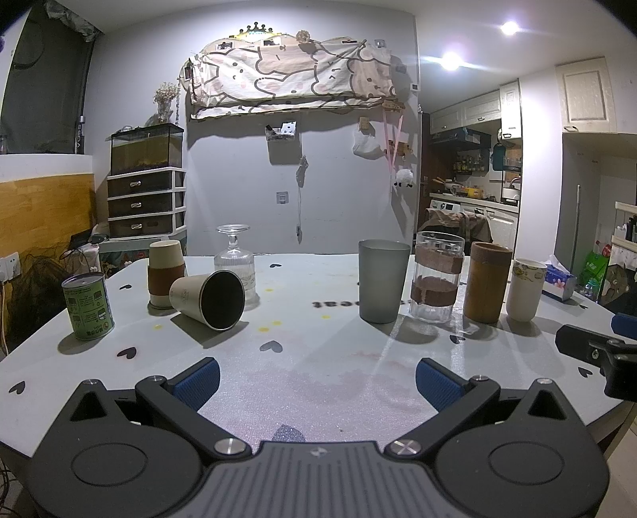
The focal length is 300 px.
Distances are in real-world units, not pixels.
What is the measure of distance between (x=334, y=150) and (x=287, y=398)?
123.5 cm

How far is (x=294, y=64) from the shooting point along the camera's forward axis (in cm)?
106.1

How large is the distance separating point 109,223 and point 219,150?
1.957ft

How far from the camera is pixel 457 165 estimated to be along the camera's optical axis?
125.20 inches

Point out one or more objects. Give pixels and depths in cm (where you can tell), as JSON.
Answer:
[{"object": "upturned stemmed glass", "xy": [235, 265]}, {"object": "green can", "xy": [88, 306], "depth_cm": 32.3}, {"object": "inverted paper cup", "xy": [166, 274], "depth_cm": 43.7}, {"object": "table", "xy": [319, 359], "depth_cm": 33.7}, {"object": "metal cup", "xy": [209, 295]}]

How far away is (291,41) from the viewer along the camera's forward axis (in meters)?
1.019

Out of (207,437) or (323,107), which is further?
(323,107)

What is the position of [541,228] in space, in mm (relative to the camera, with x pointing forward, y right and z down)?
(1568, 1522, -427)

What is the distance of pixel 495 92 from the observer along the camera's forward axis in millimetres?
1788

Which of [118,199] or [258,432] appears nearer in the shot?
[258,432]

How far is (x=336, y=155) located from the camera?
1258 millimetres

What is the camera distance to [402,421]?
0.781 ft

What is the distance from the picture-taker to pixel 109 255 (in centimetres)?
101.3

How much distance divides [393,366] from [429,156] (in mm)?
3587

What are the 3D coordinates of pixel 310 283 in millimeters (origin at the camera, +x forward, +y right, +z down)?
(581, -13, -14)

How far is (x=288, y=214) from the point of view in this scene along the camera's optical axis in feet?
4.381

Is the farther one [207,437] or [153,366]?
[153,366]

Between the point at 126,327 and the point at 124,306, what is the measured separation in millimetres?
90
